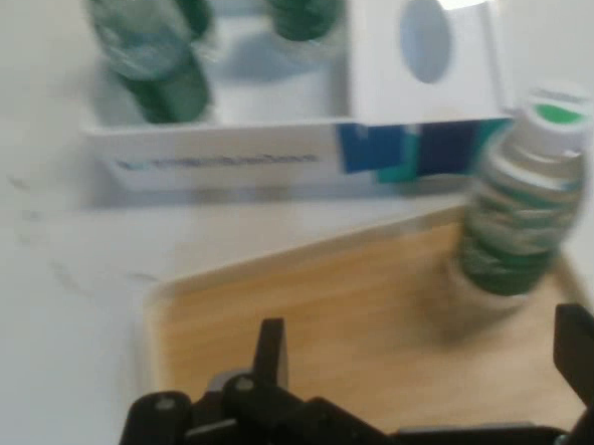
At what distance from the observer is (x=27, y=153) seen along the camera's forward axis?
533 mm

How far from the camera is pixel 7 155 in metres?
0.54

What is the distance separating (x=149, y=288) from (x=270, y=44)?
0.818ft

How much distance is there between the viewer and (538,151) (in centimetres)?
28.6

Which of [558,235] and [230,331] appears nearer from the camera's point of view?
[558,235]

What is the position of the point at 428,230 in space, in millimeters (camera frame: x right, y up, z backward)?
(98, -6, -451)

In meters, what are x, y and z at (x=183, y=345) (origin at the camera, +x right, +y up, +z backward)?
(-0.081, -0.087, -0.433)

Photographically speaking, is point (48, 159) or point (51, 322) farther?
point (48, 159)

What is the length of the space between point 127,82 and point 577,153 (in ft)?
0.99

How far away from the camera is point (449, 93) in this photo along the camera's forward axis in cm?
42.3

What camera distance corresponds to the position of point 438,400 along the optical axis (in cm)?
39.5

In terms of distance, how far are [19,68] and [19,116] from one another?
0.06 meters

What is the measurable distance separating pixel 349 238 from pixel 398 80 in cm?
11.9

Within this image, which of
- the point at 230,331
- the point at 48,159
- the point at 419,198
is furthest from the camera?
the point at 48,159

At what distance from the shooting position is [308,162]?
1.497ft

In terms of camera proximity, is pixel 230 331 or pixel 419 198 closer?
pixel 230 331

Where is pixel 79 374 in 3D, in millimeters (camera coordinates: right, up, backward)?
(-154, -108, -435)

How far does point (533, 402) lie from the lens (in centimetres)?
38.7

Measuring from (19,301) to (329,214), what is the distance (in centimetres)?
24.6

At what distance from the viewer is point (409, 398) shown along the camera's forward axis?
39.8 centimetres

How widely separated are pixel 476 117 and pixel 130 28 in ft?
0.77

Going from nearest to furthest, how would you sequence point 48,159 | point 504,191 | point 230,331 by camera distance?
1. point 504,191
2. point 230,331
3. point 48,159

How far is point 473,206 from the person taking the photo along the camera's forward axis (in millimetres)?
341
